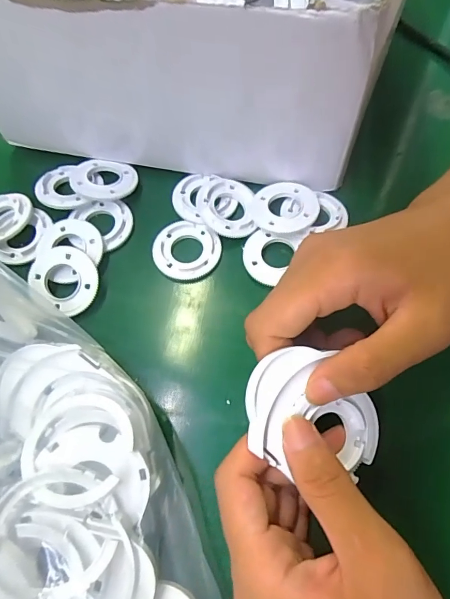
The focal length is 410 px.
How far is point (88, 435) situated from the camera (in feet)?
0.594

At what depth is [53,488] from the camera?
0.560 ft

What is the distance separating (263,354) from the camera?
0.558 ft

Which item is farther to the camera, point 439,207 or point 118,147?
point 118,147

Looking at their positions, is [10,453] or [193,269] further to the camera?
[193,269]

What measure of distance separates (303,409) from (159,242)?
153 millimetres

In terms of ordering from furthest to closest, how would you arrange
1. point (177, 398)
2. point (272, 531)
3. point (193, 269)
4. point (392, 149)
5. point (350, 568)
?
1. point (392, 149)
2. point (193, 269)
3. point (177, 398)
4. point (272, 531)
5. point (350, 568)

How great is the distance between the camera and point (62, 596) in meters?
0.146

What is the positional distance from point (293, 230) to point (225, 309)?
0.067 metres

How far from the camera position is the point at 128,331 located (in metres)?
0.255

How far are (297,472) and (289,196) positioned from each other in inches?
7.35

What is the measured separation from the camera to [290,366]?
168 millimetres

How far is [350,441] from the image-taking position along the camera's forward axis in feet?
0.595

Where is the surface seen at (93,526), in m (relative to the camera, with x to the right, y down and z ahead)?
(-0.055, 0.095, 0.164)

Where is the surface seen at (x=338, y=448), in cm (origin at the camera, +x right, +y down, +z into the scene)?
(5.3, 6.9, 18.0)

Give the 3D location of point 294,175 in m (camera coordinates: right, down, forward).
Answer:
(0.047, -0.082, 0.283)

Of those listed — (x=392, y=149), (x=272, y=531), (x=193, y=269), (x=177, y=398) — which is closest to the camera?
(x=272, y=531)

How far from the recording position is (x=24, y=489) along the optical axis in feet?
0.544

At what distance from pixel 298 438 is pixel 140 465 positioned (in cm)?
7.4

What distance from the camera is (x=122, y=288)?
270mm

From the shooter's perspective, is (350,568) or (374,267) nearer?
(350,568)

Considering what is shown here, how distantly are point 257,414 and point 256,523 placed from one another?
0.041 meters

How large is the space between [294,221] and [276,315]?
0.117 m
